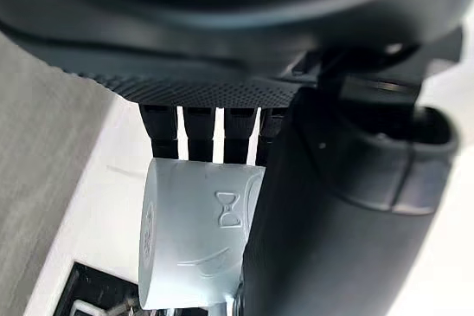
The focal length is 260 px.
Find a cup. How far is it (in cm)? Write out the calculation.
Position in the image: (199, 204)
Edge pixels: (194, 307), (205, 163)
Size in the image = √((205 − 194)² + (307 − 163)²) = 144 px
Physical size ≈ 6.5 cm
Distance from the camera = focal length × physical size ÷ size in the image = 260 × 6.5 ÷ 144 = 11.7 cm
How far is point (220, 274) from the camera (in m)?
0.105
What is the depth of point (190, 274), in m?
0.105
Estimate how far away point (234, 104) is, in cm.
9.2
